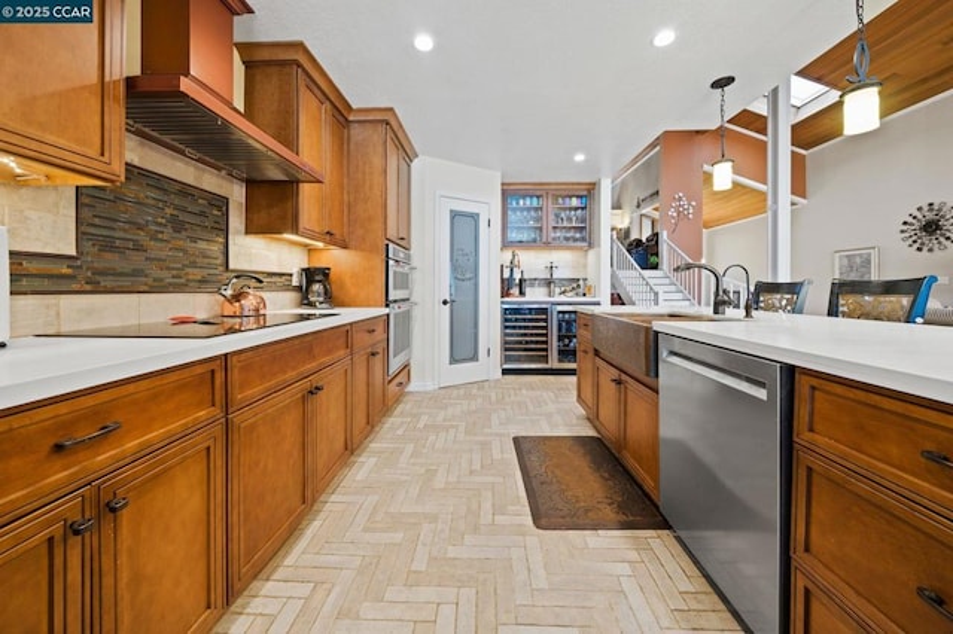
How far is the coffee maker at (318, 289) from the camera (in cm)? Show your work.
Endpoints: (316, 266), (316, 308)
True size ~ 31.7 cm
Size in the image = 308 - 266 = 42 px
Focal length ~ 400 px
Depth = focal length * true size / size in the image = 400 * 31.7 / 42 = 301.9 cm
